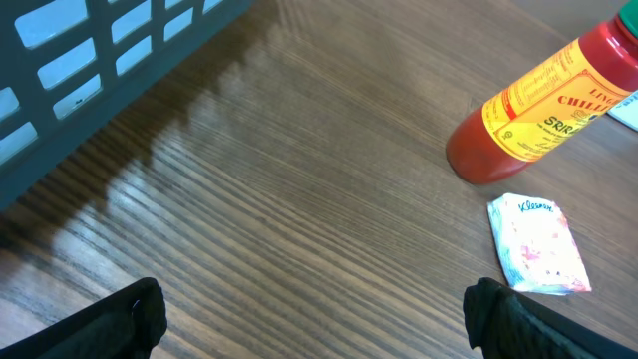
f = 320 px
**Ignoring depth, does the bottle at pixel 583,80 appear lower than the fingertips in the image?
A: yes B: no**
B: no

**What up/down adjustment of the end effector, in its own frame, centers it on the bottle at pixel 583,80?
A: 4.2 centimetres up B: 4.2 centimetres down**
A: 4.2 centimetres up

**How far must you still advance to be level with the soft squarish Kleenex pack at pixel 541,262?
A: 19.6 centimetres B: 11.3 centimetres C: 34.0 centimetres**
B: 11.3 centimetres

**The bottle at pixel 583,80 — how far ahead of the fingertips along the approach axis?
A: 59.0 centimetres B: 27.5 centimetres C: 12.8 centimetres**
C: 12.8 centimetres

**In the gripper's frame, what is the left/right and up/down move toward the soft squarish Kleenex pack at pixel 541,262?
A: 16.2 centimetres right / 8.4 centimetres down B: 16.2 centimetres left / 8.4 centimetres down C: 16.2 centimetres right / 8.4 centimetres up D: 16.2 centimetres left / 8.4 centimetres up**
A: 16.2 centimetres right / 8.4 centimetres down

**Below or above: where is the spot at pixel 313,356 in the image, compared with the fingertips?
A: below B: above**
A: below

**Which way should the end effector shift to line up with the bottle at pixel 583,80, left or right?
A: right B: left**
A: right

